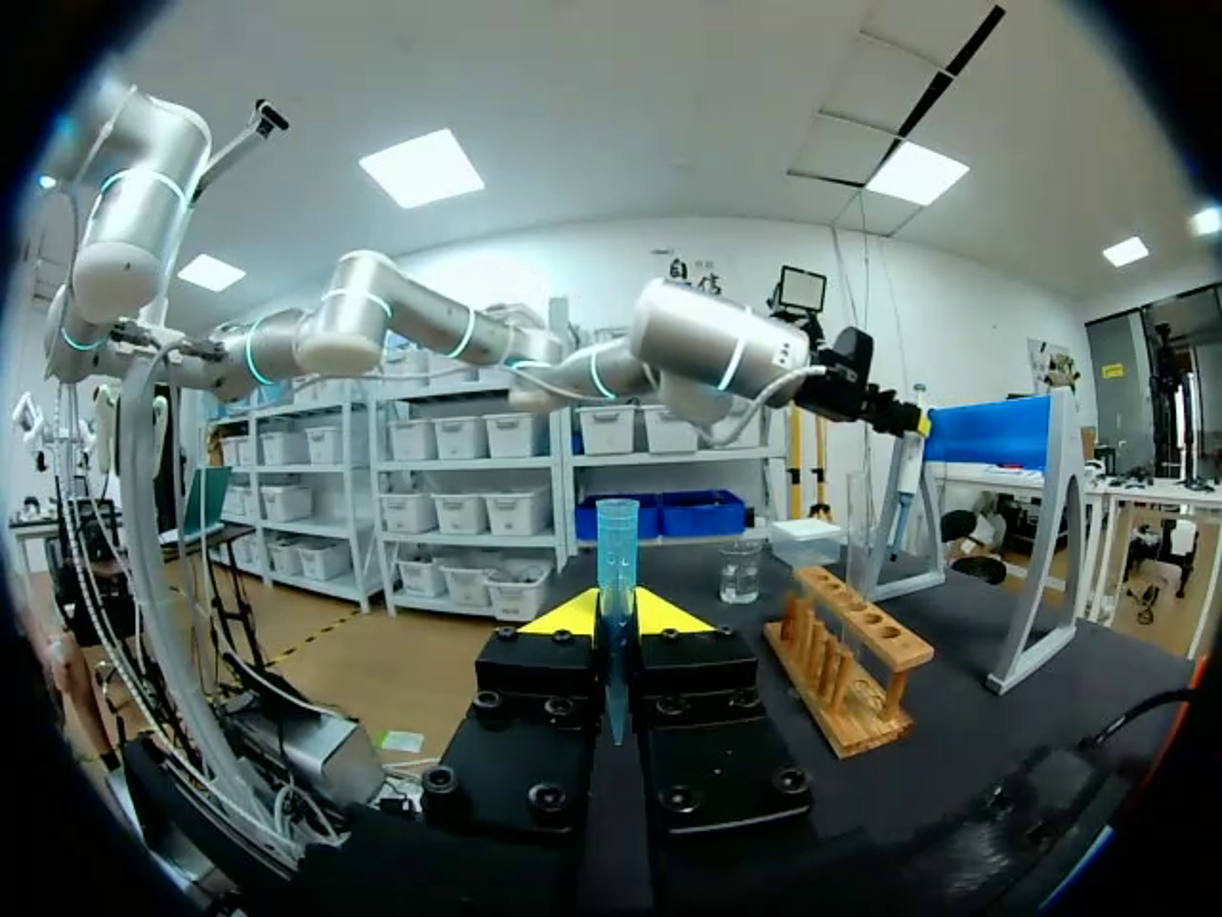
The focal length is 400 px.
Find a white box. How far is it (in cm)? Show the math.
Position in the image: (604, 425)
Opposite edges: (581, 429), (632, 429)
Apparent size = 632 - 581 = 51 px
Real size: about 25.4 cm
Distance from the camera = focal length * real size / apparent size = 400 * 25.4 / 51 = 199.2 cm
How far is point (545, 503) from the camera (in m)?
2.24
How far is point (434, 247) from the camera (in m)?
2.67
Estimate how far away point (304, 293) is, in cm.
273.1
